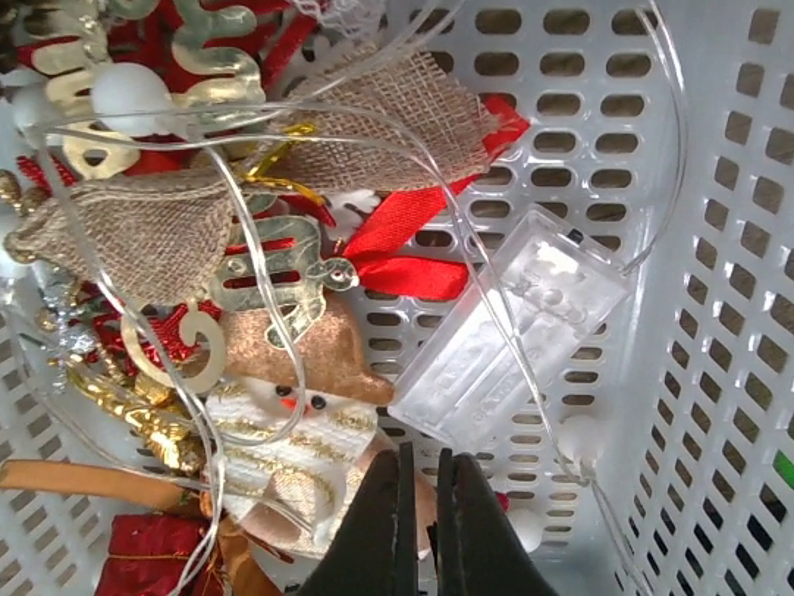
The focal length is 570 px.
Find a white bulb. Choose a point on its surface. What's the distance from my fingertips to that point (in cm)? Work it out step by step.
Where the fingertips would meet: at (452, 488), depth ~ 9.5 cm
White bulb: at (128, 87), depth ~ 12.1 cm
Ahead = object depth - fingertip depth = 12.1 - 9.5 = 2.6 cm
Right of the fingertips ~ -6.9 cm
Down from the fingertips ~ -7.6 cm
Total distance = sqrt(ahead**2 + right**2 + down**2) = sqrt(2.6**2 + (-6.9)**2 + (-7.6)**2) = 10.6 cm
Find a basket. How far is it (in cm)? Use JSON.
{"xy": [750, 380], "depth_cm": 13.1}
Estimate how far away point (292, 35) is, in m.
0.13
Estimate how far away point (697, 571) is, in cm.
16.2
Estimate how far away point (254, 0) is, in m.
0.12
